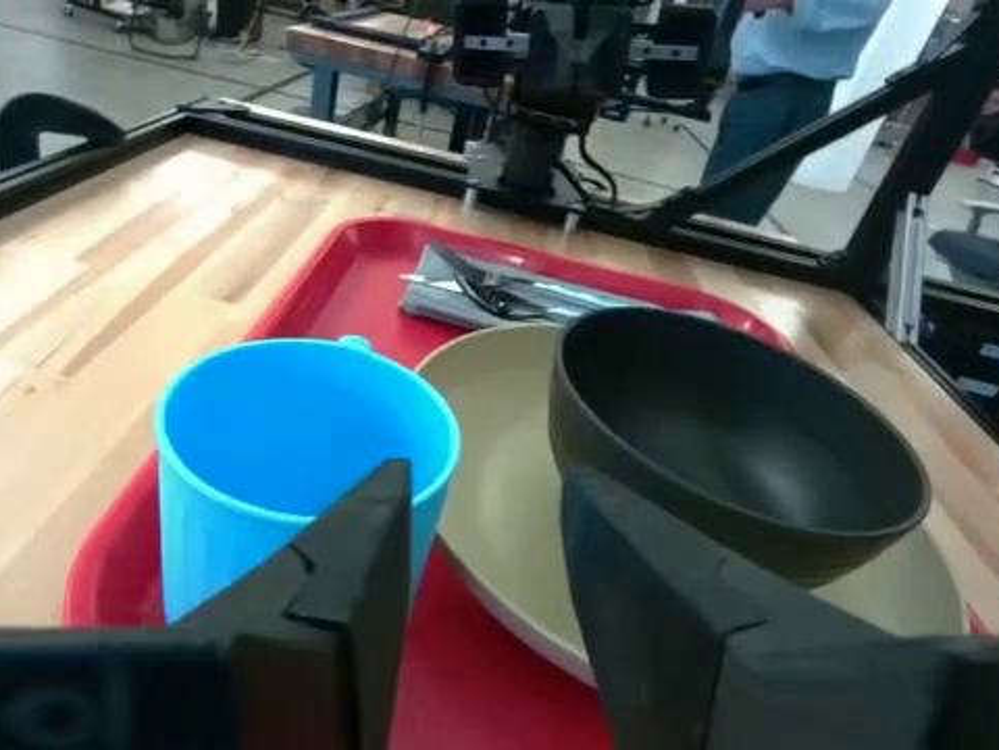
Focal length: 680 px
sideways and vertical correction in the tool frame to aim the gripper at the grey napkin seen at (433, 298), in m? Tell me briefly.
The gripper should go 0.01 metres left and 0.05 metres down.
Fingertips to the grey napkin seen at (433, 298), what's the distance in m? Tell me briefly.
About 0.37 metres straight-line.
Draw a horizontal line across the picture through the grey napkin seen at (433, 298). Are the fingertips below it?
Yes.
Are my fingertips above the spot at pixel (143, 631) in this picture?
Yes.
